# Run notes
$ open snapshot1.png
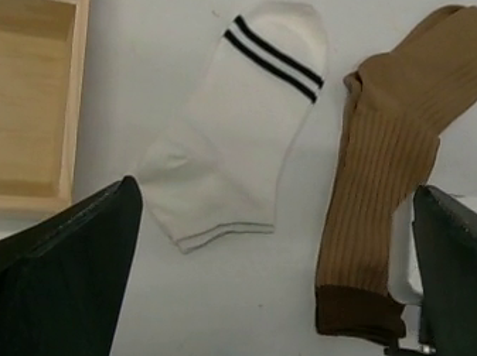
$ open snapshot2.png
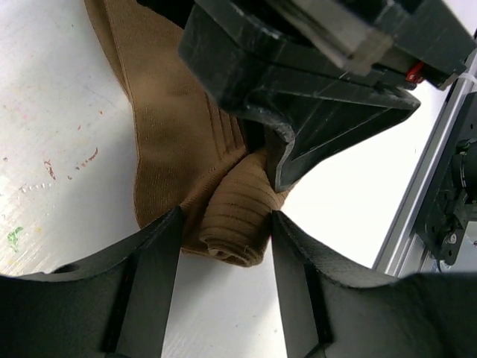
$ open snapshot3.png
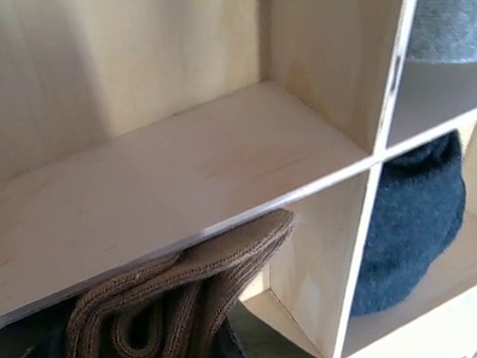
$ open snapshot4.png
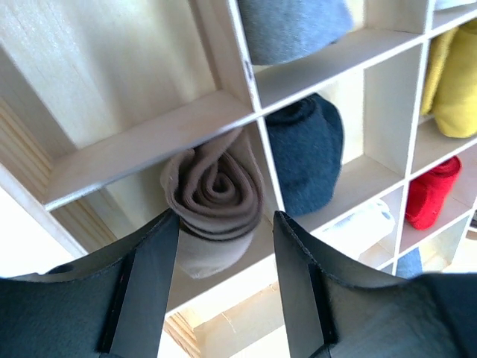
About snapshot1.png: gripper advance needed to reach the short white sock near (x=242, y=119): 16.2 cm
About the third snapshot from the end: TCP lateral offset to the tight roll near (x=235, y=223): 0.5 cm to the right
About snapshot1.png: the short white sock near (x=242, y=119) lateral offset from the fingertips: 3.3 cm to the left
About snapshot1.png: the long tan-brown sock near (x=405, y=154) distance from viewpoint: 43.5 cm
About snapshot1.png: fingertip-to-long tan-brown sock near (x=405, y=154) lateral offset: 8.9 cm to the right
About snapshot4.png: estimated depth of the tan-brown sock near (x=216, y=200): 14.7 cm
